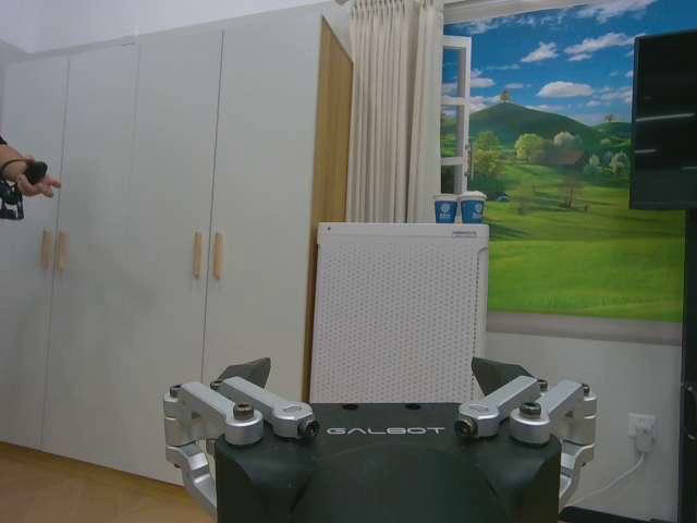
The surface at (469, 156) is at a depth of 177 cm.
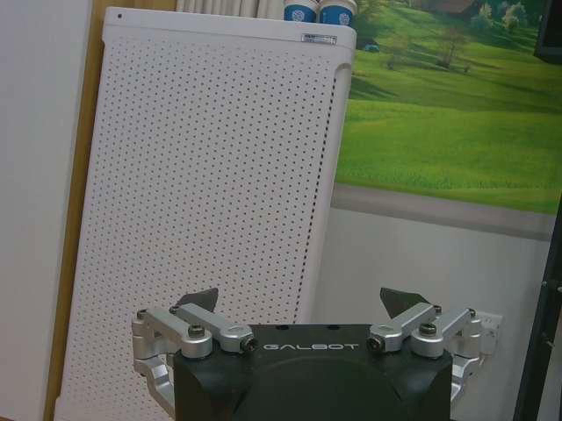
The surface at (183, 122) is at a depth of 74 cm.
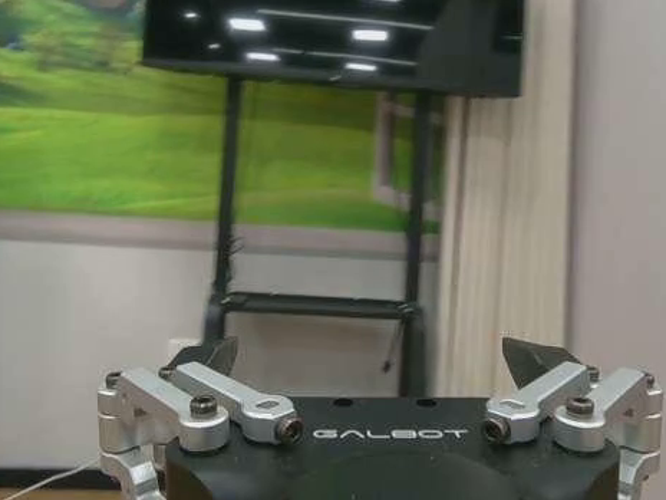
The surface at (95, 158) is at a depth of 157 cm.
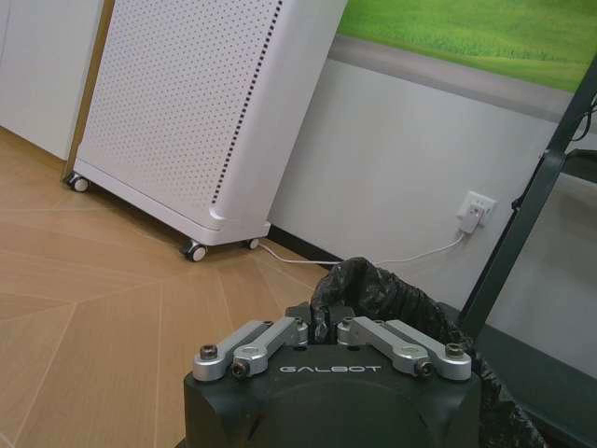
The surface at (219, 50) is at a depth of 89 cm.
